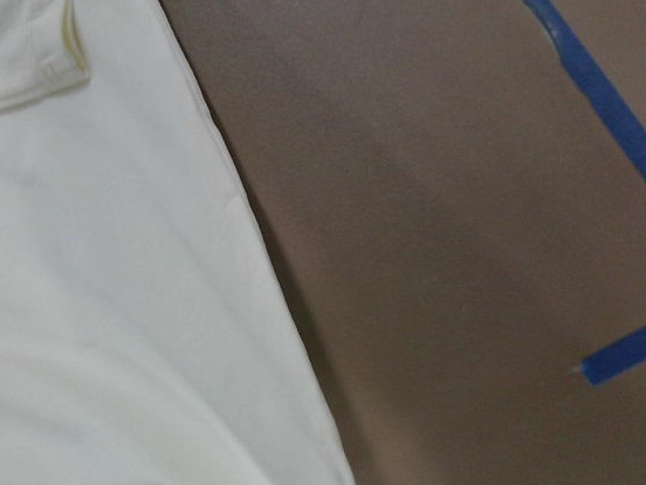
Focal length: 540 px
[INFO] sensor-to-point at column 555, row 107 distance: 20.8 cm
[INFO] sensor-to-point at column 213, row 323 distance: 23.3 cm
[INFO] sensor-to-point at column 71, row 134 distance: 25.1 cm
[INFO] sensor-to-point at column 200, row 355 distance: 23.3 cm
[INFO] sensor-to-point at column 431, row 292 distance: 21.6 cm
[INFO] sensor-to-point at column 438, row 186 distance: 21.7 cm
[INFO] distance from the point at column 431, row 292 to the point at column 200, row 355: 10.1 cm
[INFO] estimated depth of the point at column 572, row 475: 20.3 cm
